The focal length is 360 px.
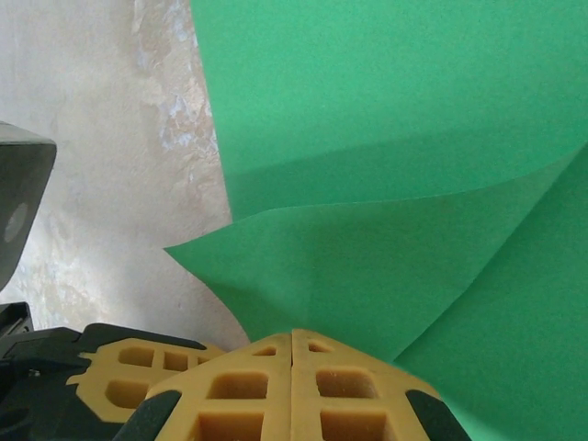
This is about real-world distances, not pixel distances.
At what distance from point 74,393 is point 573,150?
0.394 feet

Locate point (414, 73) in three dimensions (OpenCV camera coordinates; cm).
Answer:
(2.7, -3.2, 8.0)

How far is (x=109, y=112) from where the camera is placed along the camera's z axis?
0.504 ft

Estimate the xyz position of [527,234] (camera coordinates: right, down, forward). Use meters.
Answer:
(0.047, 0.003, 0.072)

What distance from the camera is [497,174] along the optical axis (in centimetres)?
7.3

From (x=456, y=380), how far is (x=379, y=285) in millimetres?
28

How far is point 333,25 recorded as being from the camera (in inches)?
3.52

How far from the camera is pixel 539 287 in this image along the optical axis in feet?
0.237

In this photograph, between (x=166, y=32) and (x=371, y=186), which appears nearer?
(x=371, y=186)

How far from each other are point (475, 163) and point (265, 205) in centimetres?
5.9

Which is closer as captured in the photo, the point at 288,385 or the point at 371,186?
the point at 288,385

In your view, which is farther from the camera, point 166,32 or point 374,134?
point 166,32

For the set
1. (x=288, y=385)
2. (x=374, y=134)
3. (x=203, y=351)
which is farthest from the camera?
(x=203, y=351)

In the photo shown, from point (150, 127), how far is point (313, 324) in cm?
9.7

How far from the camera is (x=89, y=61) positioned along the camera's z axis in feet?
0.514

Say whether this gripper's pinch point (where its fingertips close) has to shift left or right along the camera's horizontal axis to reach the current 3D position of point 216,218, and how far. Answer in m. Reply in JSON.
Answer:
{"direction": "left", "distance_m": 0.027}

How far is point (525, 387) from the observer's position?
7.7 centimetres

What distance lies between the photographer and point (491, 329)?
0.259ft

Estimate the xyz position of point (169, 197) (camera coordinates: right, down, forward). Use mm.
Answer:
(-47, -8, 139)

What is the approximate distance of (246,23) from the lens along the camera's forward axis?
10.5cm

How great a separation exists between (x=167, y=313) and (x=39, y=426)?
0.245ft

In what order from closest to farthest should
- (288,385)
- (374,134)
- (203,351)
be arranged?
(288,385) < (374,134) < (203,351)

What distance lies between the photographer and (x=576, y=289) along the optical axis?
69 millimetres

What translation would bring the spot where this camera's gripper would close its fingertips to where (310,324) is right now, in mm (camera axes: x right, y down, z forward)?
(4, -4, 8)

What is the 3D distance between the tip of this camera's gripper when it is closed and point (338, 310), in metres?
0.016

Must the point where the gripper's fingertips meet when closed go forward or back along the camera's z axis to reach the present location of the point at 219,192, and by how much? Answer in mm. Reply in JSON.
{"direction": "forward", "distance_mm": 29}

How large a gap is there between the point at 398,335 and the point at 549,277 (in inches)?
1.40
